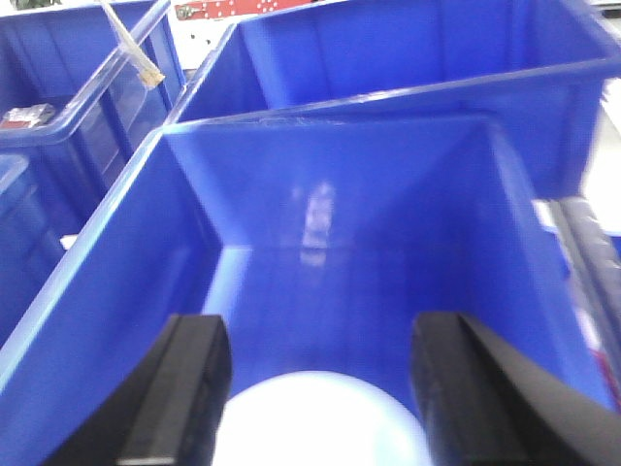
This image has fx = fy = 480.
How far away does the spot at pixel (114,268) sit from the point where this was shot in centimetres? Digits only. 41.3
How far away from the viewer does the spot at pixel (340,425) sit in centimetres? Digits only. 36.1
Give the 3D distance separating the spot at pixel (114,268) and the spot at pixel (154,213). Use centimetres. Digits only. 8.5
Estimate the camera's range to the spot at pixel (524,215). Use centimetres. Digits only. 35.9
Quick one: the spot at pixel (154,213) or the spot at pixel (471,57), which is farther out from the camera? spot at pixel (471,57)
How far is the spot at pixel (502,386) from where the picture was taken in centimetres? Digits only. 8.7
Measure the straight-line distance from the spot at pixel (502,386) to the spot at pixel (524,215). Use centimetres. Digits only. 30.2
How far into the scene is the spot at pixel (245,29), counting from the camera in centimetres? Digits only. 81.5
